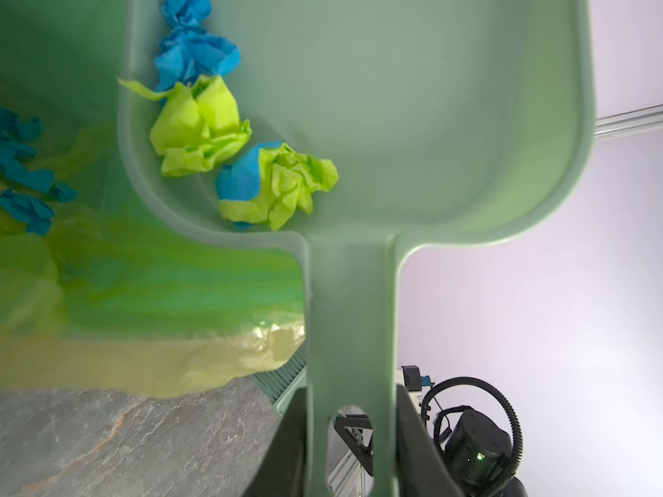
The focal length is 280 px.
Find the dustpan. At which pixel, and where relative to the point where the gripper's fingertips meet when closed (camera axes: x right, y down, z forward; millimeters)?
[414, 108], offset (28, -99, 8)

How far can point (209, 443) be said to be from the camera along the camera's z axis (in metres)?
0.38

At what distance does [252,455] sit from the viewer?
0.45 meters

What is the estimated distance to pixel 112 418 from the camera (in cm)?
29.0

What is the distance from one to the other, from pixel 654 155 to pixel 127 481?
1097 millimetres

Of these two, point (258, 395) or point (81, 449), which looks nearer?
point (81, 449)

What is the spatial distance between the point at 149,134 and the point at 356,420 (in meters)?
0.11

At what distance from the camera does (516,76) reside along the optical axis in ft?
0.31

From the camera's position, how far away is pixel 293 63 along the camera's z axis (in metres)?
0.11

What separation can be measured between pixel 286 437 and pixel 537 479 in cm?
94.5

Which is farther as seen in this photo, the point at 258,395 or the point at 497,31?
the point at 258,395

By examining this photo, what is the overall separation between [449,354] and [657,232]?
546 mm

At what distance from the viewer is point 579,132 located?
0.08 m

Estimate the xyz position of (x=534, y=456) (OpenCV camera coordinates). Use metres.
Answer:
(0.507, 0.486, 0.682)

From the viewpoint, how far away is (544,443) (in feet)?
2.21

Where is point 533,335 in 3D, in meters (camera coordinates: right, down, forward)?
(0.518, 0.208, 0.695)

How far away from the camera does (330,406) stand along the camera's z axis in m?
0.07

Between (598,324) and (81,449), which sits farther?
(598,324)
